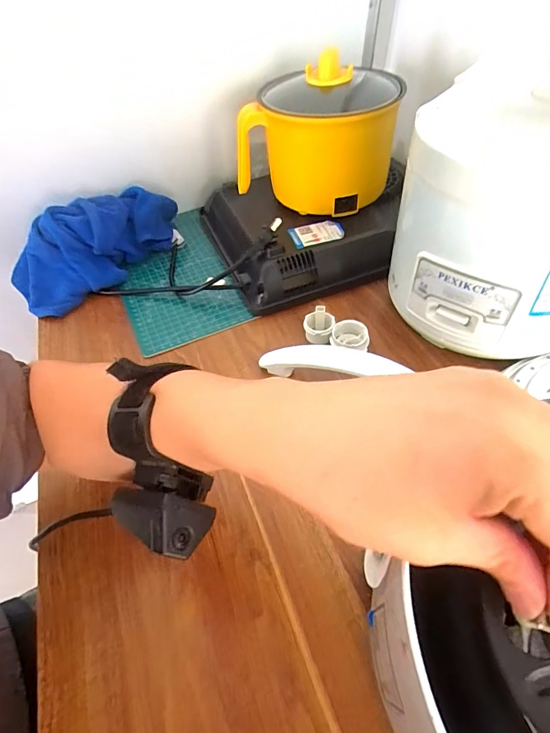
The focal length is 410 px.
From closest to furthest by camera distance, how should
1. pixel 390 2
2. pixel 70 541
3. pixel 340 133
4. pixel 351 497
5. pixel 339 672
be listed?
pixel 351 497 → pixel 339 672 → pixel 70 541 → pixel 340 133 → pixel 390 2

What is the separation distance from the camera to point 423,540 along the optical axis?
151 millimetres

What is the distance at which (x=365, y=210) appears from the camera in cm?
53.8

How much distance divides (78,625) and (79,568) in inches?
1.54

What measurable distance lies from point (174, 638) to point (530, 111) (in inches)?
20.93

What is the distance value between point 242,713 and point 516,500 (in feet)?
0.777

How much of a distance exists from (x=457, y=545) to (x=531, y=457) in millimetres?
48

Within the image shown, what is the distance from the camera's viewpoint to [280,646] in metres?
0.278

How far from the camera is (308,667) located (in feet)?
0.883

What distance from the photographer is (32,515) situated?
3.740ft

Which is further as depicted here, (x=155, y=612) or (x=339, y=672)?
(x=155, y=612)

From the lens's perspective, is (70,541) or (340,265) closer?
(70,541)

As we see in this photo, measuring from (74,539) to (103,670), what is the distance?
0.097 metres

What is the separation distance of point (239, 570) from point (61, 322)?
391mm

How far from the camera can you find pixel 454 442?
0.436 feet

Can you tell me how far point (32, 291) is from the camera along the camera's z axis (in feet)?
1.852

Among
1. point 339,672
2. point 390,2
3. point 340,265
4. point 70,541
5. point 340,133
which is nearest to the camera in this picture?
point 339,672

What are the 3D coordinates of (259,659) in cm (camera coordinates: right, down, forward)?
(-1.0, 19.8, 27.4)

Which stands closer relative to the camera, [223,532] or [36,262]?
[223,532]

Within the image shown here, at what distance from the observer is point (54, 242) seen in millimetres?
523

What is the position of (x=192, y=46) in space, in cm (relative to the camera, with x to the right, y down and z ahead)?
(-6.6, -25.7, 32.6)

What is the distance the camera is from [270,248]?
481 millimetres

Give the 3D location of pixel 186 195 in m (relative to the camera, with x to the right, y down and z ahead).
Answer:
(-0.177, -0.340, 0.806)
